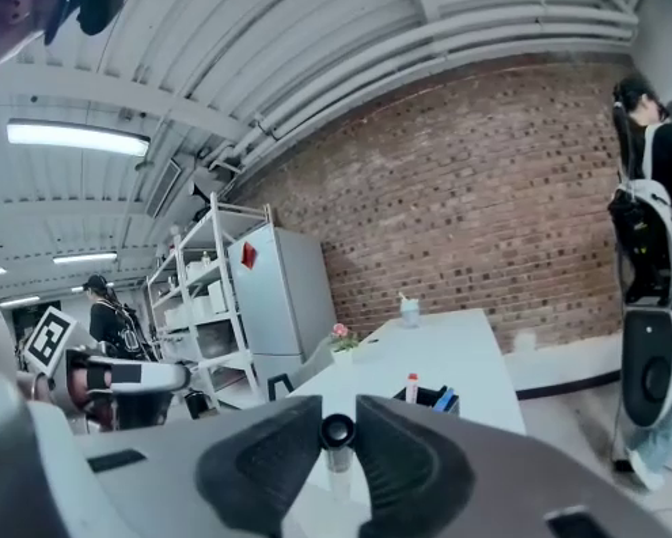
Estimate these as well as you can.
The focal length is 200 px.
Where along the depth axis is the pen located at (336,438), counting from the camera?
9.1 cm

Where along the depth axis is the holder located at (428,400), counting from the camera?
24.4 cm

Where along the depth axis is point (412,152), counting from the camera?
137.6 cm

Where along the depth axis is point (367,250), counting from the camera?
158.1 cm

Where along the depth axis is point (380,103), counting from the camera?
147.0 cm

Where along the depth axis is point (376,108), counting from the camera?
148.9 cm

